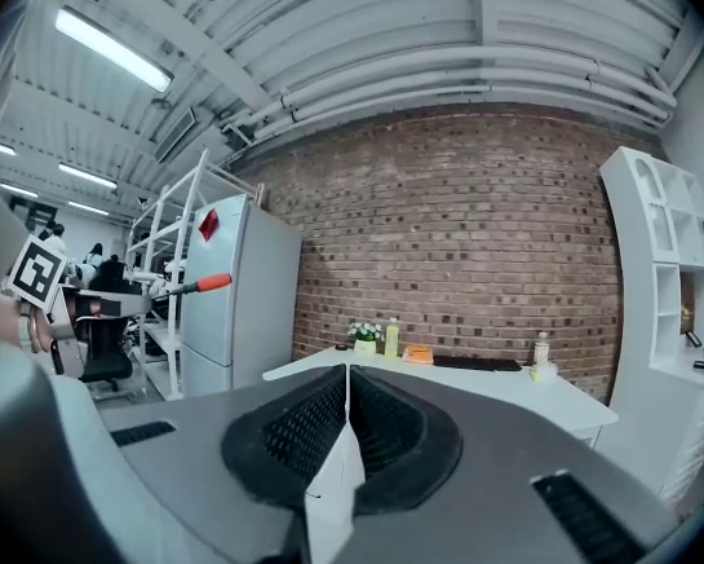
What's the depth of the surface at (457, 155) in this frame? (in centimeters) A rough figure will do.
104 centimeters or so.
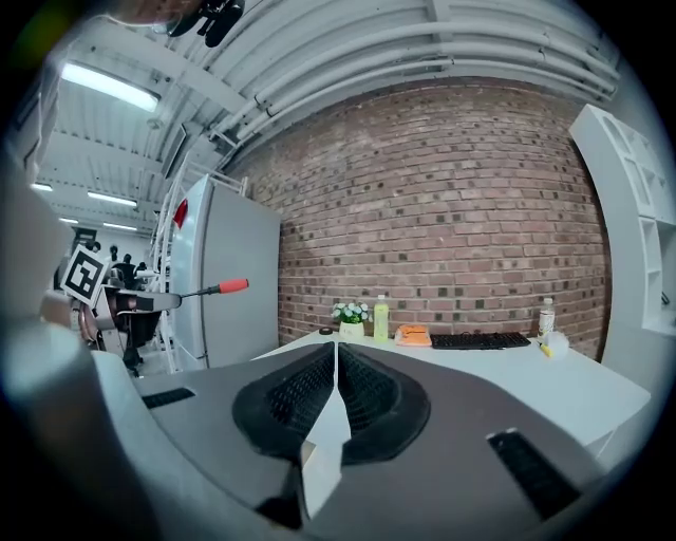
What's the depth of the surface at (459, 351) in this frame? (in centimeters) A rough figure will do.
50 centimeters or so.
